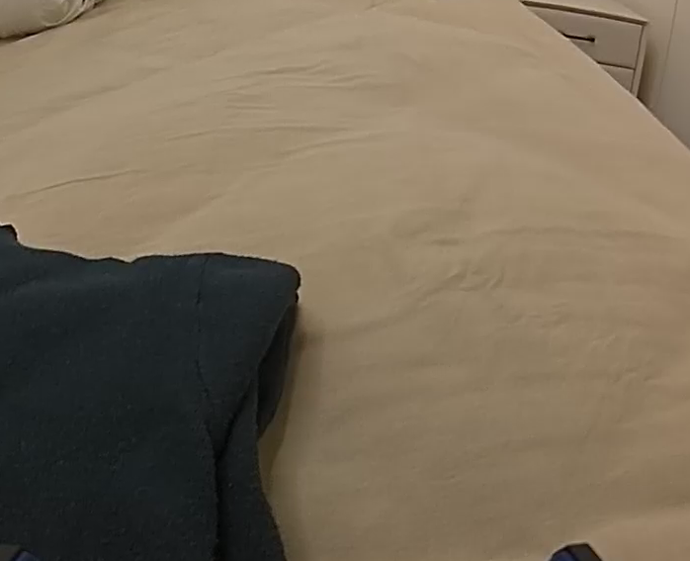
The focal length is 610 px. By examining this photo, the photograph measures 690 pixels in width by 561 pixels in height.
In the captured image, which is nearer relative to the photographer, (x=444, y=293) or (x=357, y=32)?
(x=444, y=293)

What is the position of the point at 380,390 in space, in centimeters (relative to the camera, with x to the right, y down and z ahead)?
(1.9, 5.9, 32.5)

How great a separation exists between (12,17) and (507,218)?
1.256 m

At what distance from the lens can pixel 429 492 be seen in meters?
0.273

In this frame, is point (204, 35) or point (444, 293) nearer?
point (444, 293)

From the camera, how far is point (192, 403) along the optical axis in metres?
0.289

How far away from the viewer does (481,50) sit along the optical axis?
0.840 m

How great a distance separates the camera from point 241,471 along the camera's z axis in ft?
0.860

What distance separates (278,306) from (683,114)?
6.066 feet

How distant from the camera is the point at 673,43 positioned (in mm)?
1671

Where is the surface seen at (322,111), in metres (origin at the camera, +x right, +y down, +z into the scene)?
(-0.022, -0.185, 0.647)

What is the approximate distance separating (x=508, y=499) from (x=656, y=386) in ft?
0.430

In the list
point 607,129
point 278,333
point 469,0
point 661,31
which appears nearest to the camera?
point 278,333

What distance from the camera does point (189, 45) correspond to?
910 millimetres

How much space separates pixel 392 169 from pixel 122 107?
37.5cm

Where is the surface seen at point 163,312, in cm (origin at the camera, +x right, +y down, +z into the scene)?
(-10.5, 1.7, 34.2)

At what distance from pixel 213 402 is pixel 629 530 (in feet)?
0.704

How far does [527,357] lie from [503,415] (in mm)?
47

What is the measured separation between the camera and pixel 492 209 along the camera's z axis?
1.543ft

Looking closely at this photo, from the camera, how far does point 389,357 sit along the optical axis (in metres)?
0.345

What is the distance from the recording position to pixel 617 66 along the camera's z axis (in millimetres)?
1827

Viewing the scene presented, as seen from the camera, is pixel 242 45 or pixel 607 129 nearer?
pixel 607 129

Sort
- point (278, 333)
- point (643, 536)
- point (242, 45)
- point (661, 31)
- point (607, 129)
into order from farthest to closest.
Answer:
point (661, 31) → point (242, 45) → point (607, 129) → point (278, 333) → point (643, 536)
